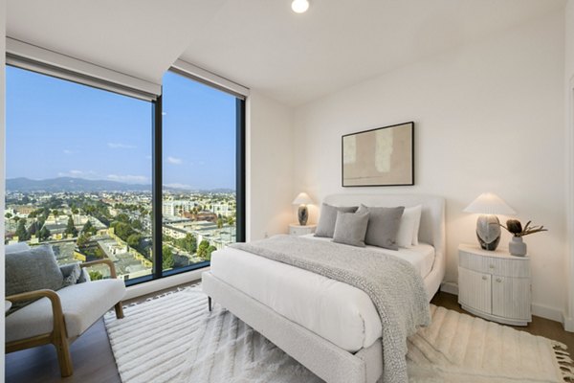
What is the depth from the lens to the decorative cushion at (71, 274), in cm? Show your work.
Edges: (79, 263), (63, 286)
Physical span parallel to the image plane: about 24.5 cm
Span in pixels = sqrt((79 - 63)^2 + (286 - 263)^2) = 28 px
Focal length: about 230 px
Depth = focal length * physical span / span in pixels = 230 * 24.5 / 28 = 201.2 cm
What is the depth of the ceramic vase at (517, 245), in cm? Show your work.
Edges: (517, 236), (517, 256)
Physical span parallel to the image plane: about 18.5 cm
Span in pixels = 256 - 236 = 20 px
Depth = focal length * physical span / span in pixels = 230 * 18.5 / 20 = 212.8 cm
